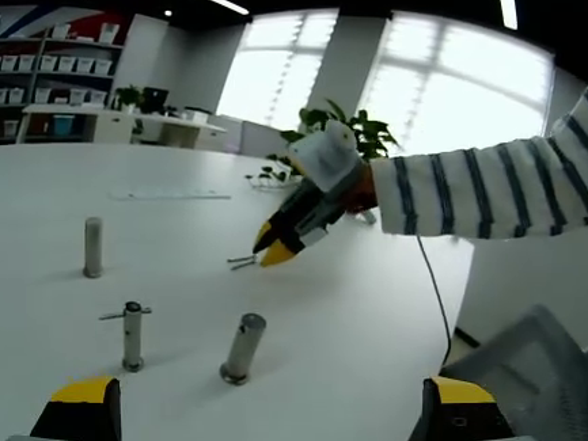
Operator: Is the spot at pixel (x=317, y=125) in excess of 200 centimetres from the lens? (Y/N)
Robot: N
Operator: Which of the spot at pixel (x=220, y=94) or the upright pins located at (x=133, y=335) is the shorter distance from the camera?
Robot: the upright pins located at (x=133, y=335)
